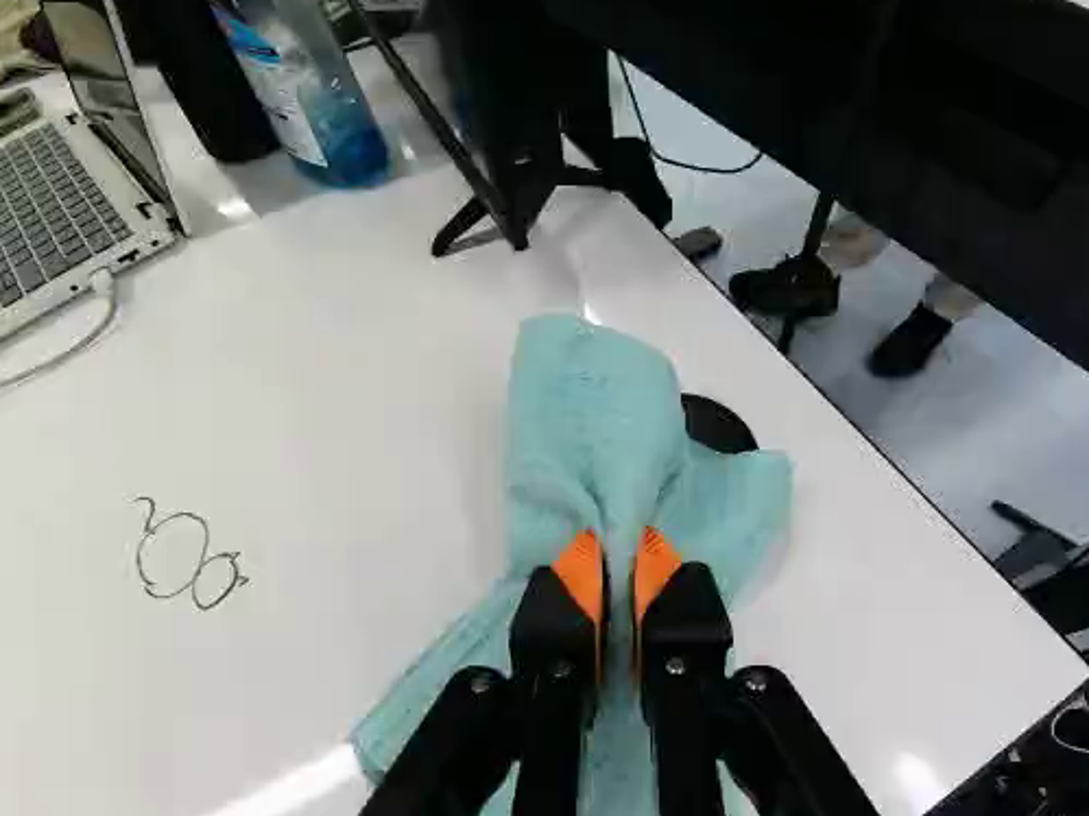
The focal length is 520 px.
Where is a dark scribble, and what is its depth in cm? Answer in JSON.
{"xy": [206, 574], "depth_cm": 26.5}
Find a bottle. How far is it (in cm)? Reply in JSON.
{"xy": [297, 64], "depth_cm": 35.8}
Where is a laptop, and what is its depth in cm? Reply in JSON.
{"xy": [44, 214], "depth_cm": 41.4}
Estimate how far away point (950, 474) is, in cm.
113.1
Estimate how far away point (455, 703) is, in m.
0.119
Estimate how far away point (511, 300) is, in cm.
35.9
